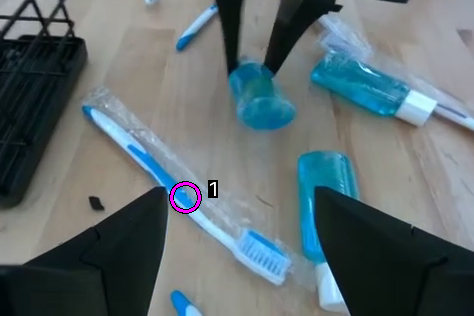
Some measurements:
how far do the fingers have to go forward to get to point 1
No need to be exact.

approx. 3 inches

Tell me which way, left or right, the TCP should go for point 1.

left

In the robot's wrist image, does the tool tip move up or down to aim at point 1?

down

